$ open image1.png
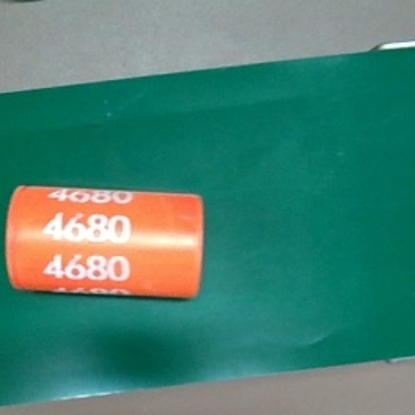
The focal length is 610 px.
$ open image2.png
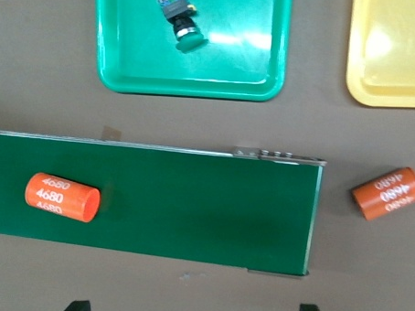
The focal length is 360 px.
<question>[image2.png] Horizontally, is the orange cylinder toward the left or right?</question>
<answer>left</answer>
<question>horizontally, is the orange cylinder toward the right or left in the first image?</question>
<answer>left</answer>
